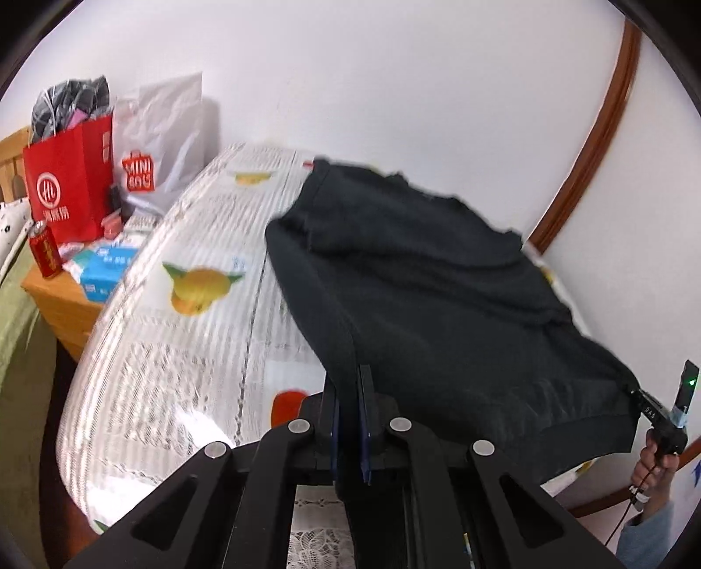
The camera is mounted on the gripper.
- Give me the range from the camera to the spot at (364,72). (Unit: mm)
= 427
- Could you estimate how far the black sweatshirt at (438,298) is from the camera, in mm?
= 292
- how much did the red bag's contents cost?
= can't tell from the photo
- For my depth test, please say which of the spot at (177,110) and the spot at (183,393) is the farther object.
= spot at (177,110)
- Say which is more distant from the camera: the white shopping bag at (167,145) or the fruit-print cloth at (184,350).
= white shopping bag
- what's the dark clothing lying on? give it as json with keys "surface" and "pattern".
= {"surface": "covered table", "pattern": "fruit and printed text"}
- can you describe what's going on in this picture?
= a dark garment is spread out on a table with a fruit and text print cover, and a black gripper is reaching in from the bottom, right at the fabric. on the right, a hand is holding another device by the far edge of the garment. off to the left there are a couple of bags, a can and a blue box beside a bed or seat with a green cover.
